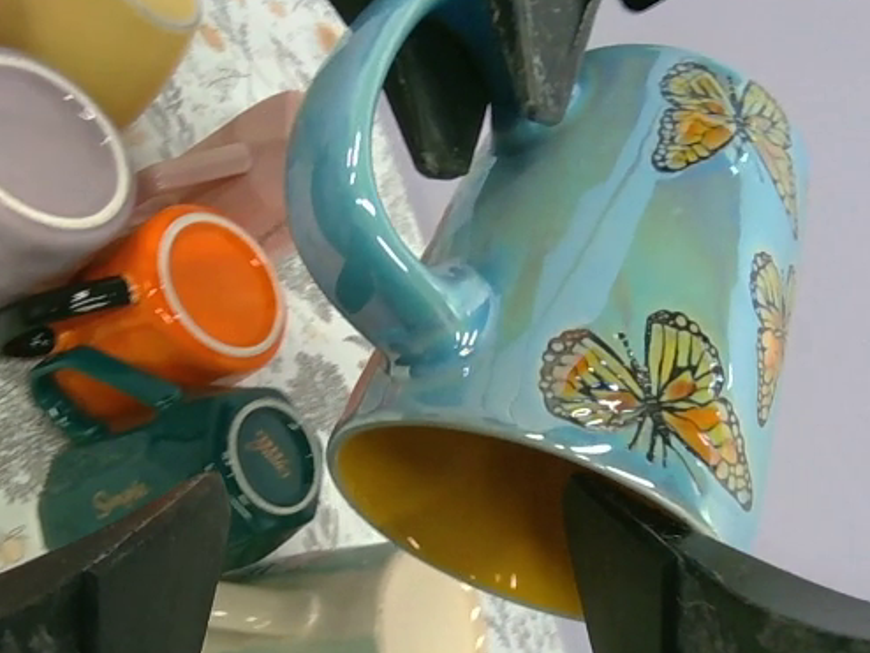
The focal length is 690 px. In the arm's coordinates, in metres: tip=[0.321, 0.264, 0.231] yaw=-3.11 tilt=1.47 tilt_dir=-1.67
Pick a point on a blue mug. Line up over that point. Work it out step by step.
Blue mug: at (589, 321)
Where the gripper would land: (389, 493)
Offset right in the image ≈ -0.017 m (as if seen from straight overhead; perspective puts the point's pixel right of the landing spot)
Offset up in the image ≈ 0.009 m
Image right, in the arm's axes = (cos(yaw), sin(yaw)) = (cos(-3.11), sin(-3.11)) = (-1.000, -0.032)
Image up, in the arm's axes = (-sin(yaw), cos(yaw)) = (0.032, -1.000)
Move = offset right · image right + offset up · image up = -0.017 · (-1.000, -0.032) + 0.009 · (0.032, -1.000) = (0.017, -0.008) m
Goal = tip + move = (0.321, 0.264) + (0.017, -0.008) = (0.338, 0.256) m
Length of the move = √(0.017² + (-0.008)²) = 0.019 m
Lined up before the move (within 0.02 m)? 0.019 < 0.02, so yes
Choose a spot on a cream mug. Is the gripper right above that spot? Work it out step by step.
Cream mug: at (349, 643)
Where the gripper would land: (389, 493)
Offset right in the image ≈ 0.086 m (as if seen from straight overhead; perspective puts the point's pixel left of the landing spot)
Offset up in the image ≈ -0.007 m
Image right, in the arm's axes = (cos(yaw), sin(yaw)) = (cos(-3.11), sin(-3.11)) = (-1.000, -0.032)
Image up, in the arm's axes = (-sin(yaw), cos(yaw)) = (0.032, -1.000)
Move = offset right · image right + offset up · image up = 0.086 · (-1.000, -0.032) + (-0.007) · (0.032, -1.000) = (-0.086, 0.004) m
Goal = tip + move = (0.321, 0.264) + (-0.086, 0.004) = (0.235, 0.268) m
Length of the move = √((-0.086)² + 0.004²) = 0.086 m
Lined up (within 0.02 m)? 0.086 ≥ 0.02, so no
